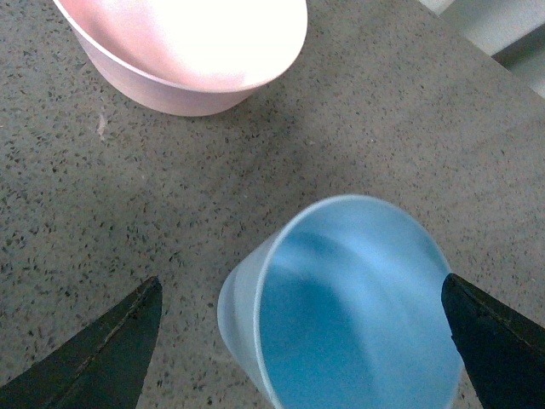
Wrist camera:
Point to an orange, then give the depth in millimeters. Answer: I can't see the orange here.
